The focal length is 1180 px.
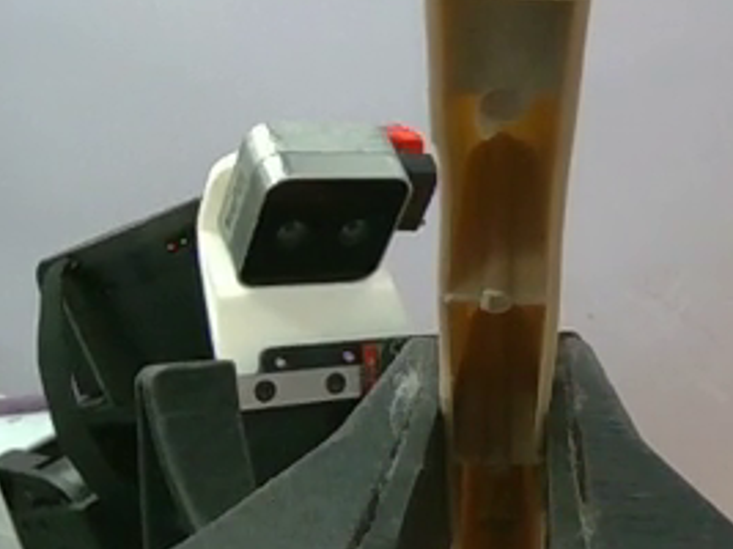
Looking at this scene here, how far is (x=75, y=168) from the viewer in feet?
2.651

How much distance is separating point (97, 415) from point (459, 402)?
0.952 ft

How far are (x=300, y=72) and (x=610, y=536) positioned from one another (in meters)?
0.688

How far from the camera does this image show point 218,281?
0.335 metres

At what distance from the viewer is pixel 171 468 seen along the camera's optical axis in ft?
0.923

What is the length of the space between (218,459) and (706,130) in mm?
515

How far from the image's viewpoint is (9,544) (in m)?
0.503

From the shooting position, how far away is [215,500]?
0.920ft

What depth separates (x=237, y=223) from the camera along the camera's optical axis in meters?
0.330

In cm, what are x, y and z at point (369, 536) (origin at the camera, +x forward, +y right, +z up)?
(8.7, 0.1, -1.9)

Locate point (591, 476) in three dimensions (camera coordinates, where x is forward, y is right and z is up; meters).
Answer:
(0.096, 0.019, -0.016)

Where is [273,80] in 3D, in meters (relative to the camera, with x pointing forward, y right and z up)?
(0.760, -0.056, 0.123)

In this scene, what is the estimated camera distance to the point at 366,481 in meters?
0.098

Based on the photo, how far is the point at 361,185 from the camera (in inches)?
12.41

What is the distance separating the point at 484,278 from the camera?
11.1 centimetres
